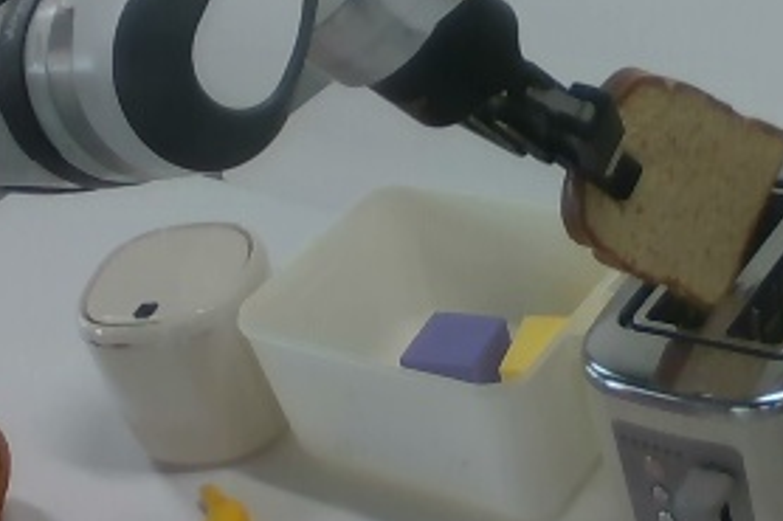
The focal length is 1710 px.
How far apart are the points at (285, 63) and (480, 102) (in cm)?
14.5
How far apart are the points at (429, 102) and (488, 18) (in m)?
0.049
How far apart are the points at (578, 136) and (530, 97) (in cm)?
3.1
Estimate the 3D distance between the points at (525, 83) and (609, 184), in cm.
10.5
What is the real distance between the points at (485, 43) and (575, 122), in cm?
5.9
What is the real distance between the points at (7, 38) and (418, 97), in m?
0.193
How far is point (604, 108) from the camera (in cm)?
83.9
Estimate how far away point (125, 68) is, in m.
0.675
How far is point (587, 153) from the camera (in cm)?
86.0
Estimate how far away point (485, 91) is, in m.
0.825
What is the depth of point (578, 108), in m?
0.835
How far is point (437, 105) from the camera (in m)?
0.824
